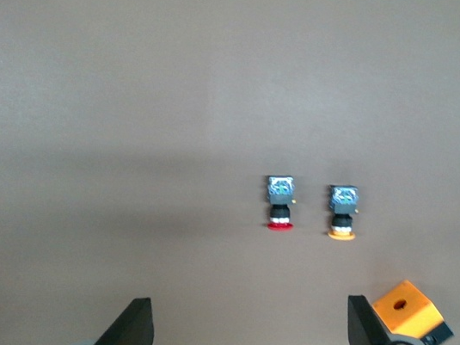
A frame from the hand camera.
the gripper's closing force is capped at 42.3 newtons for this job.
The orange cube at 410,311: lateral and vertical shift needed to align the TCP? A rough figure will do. 21 centimetres to the right / 16 centimetres down
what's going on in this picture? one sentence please two small parts with blue-grey boxy tops, one with a red end and one with a yellow-orange end, lie on a plain grey surface, with black gripper fingers and an orange block with a dark hole at the bottom edge.
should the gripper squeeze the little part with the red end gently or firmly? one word gently
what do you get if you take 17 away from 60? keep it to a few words 43
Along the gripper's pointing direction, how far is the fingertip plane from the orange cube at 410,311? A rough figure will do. 29 centimetres
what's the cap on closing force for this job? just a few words 42.3 newtons
